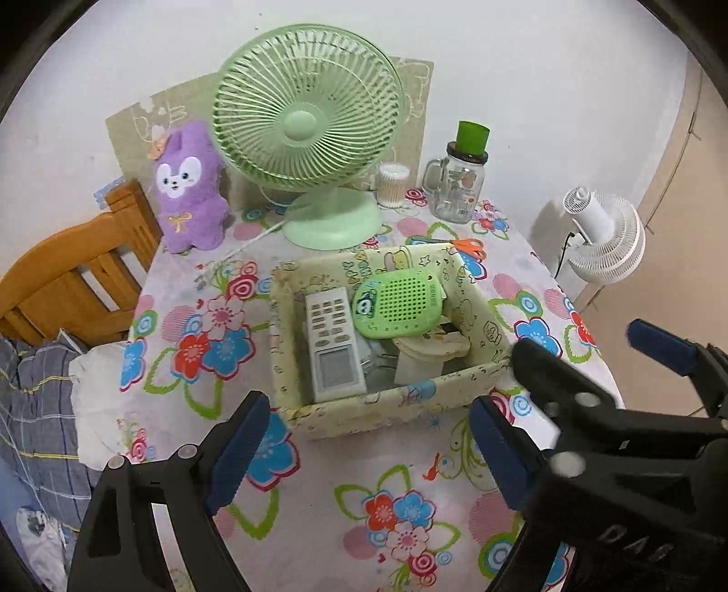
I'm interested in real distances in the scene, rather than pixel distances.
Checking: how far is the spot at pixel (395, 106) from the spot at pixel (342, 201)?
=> ~23cm
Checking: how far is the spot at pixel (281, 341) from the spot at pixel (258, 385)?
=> ~10cm
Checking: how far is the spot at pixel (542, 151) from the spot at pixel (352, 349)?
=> ~70cm
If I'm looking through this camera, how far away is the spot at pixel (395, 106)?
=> ~23cm
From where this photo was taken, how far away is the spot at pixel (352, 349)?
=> ~25cm
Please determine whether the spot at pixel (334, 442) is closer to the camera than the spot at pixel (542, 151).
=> Yes
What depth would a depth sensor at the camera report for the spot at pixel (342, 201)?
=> ~46cm
